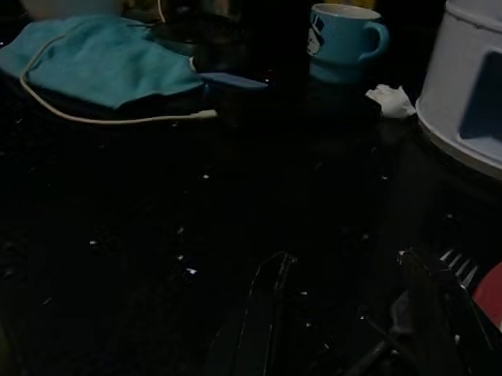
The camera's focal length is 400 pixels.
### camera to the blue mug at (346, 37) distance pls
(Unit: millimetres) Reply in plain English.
The blue mug at (346, 37) has a depth from the camera of 476 mm.

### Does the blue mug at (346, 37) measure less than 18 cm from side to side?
Yes.

